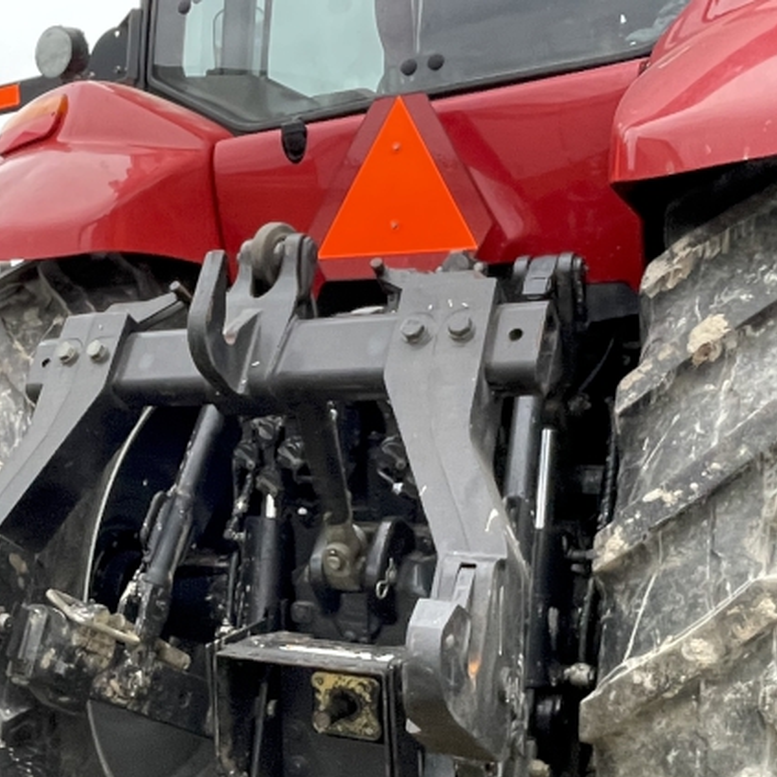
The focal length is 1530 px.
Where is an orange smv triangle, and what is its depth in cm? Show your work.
Position in the image: (397, 201)
Opposite edges: (381, 256), (406, 105)
Span in the image = sqrt((406 - 381)^2 + (256 - 105)^2) = 153 px
True span: about 32.1 cm
Distance = focal length * true span / span in the image = 1530 * 32.1 / 153 = 321.0 cm
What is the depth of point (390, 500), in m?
3.250
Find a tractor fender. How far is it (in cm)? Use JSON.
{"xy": [92, 188], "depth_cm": 333.7}
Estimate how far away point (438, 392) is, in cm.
257.0
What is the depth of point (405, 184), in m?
3.202
